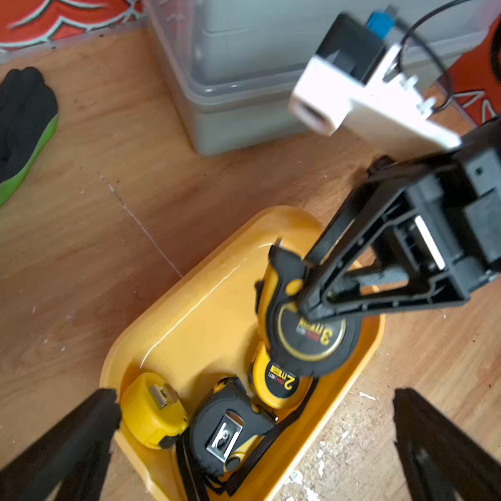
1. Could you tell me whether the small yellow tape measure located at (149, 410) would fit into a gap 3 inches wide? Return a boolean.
True
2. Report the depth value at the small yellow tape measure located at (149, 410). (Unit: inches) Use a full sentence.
The small yellow tape measure located at (149, 410) is at a depth of 8.5 inches.
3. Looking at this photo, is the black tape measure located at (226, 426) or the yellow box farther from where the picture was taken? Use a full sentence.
Comparing the yellow box and the black tape measure located at (226, 426), the more distant object is the yellow box.
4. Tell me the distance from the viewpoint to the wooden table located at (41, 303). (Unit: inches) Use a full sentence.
The distance between the lens and the wooden table is 10.9 inches.
